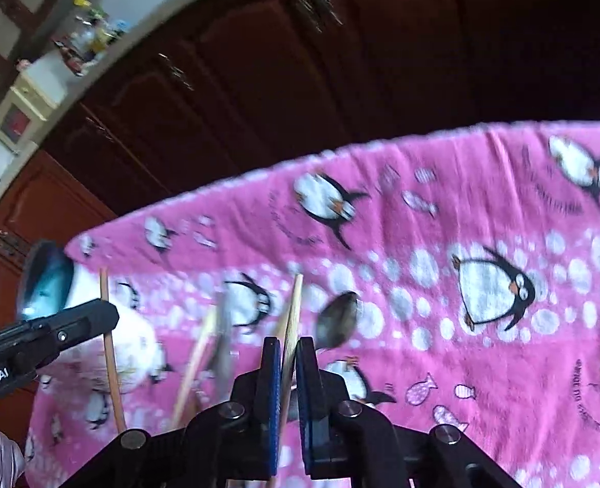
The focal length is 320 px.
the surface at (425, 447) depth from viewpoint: 0.064 m
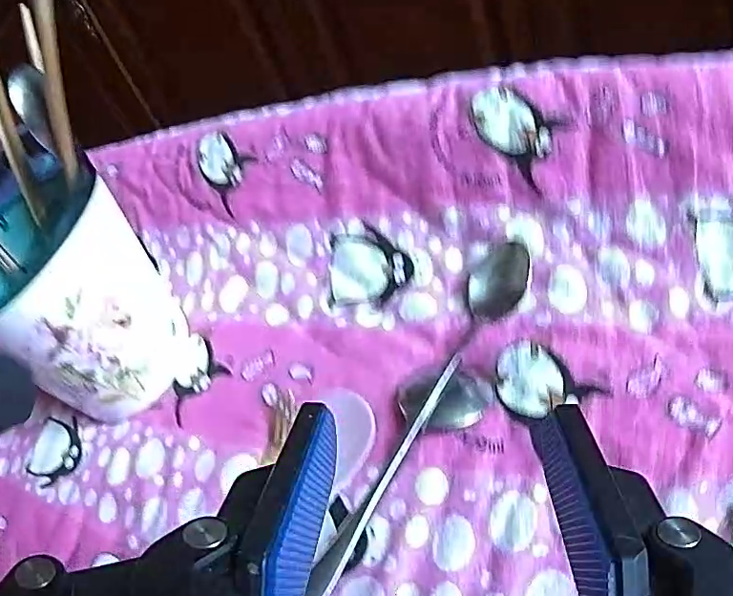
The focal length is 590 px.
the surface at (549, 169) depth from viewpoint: 0.283 m
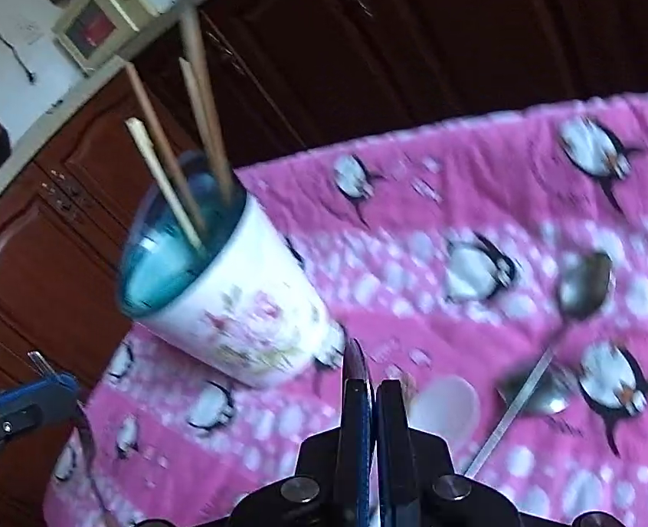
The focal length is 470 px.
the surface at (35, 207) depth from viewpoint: 1.088 m
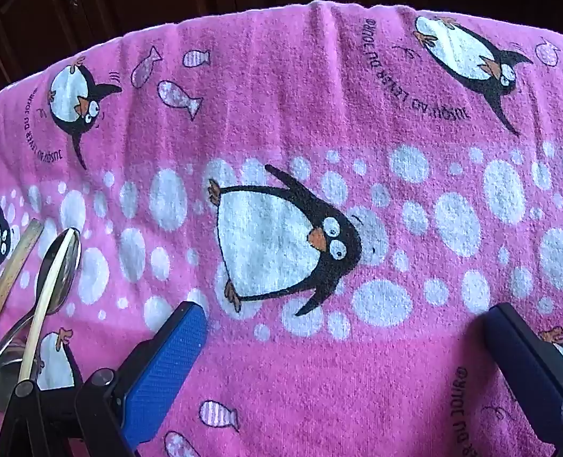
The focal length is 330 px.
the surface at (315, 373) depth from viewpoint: 0.096 m
